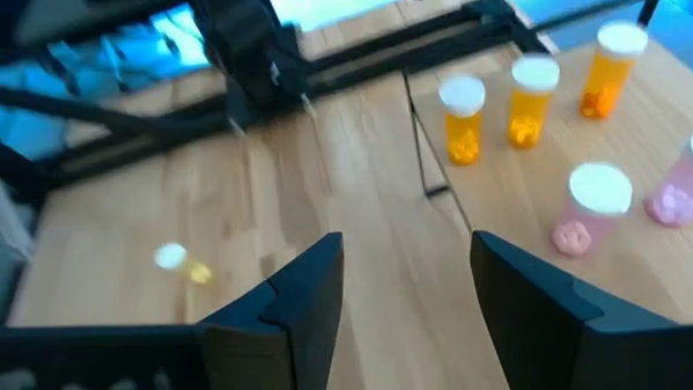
How far does the TCP still need to travel forward to reach the level of the white cap at <461, 89>?
A: 0.074 meters
B: 0.134 meters
B
how far forward must the claw go to be level with the orange bottle at <620, 37>
A: 0.081 meters
B: 0.045 meters
C: 0.144 meters
D: 0.256 meters
C
Tell me the sideways offset of the pink bottle at <599, 188> relative to the end effector.
A: left: 0.092 meters
B: right: 0.092 meters
B
The pink bottle at <599, 188> — how far ahead of the fingertips along the approach axis?
A: 0.032 meters
B: 0.065 meters
B
Is the orange bottle at <620, 37> positioned to the left or right of the gripper in this frame?
A: right
B: left
A
